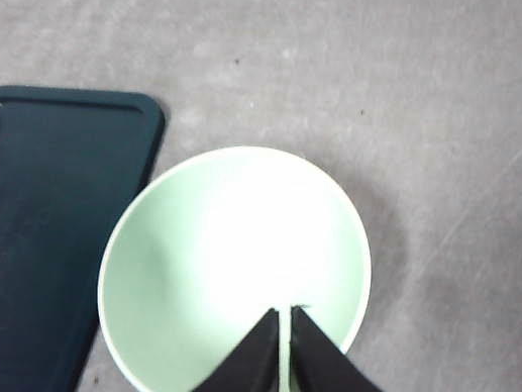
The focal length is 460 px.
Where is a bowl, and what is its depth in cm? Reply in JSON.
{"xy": [223, 266], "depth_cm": 28.6}
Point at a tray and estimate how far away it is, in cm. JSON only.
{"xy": [31, 246], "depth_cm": 30.6}
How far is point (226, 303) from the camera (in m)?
0.28
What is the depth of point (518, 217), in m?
0.27
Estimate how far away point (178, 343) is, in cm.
26.2
